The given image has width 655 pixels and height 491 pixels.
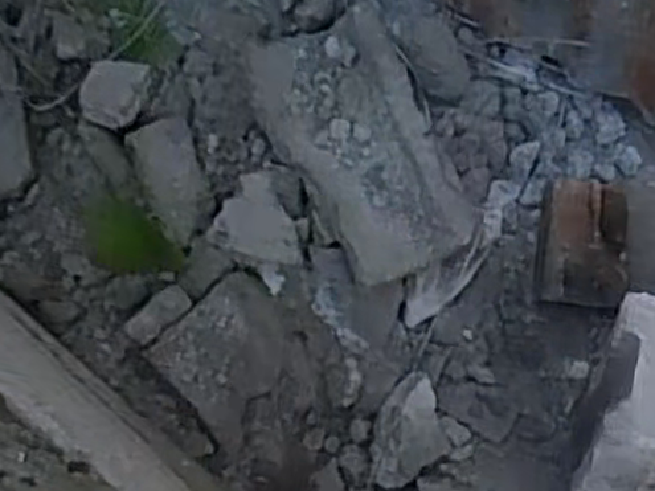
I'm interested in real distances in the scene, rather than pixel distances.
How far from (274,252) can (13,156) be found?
0.208m

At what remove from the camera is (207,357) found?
712 mm

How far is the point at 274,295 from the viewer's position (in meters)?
0.734

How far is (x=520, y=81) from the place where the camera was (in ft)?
2.698

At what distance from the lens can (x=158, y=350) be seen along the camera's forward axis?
70.8cm

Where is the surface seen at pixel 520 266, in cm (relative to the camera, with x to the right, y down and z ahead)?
(15.6, 1.7, 77.9)

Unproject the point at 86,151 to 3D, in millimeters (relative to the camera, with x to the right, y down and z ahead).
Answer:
(-175, -68, 756)

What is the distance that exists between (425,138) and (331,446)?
0.243 meters

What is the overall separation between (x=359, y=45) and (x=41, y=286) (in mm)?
285

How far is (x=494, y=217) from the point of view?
779mm

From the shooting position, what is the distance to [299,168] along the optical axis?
72.6 cm

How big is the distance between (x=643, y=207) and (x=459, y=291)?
17.7 centimetres

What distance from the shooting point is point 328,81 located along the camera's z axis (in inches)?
28.70

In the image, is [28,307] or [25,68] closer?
[28,307]

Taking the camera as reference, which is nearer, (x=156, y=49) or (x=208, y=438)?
(x=208, y=438)

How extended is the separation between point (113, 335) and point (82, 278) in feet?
0.150

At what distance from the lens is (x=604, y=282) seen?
73.5 centimetres

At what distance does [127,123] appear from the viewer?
2.460 feet

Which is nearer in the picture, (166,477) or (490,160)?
(166,477)

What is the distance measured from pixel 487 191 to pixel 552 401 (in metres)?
0.176

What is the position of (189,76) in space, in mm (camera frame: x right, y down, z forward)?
(-103, -129, 782)
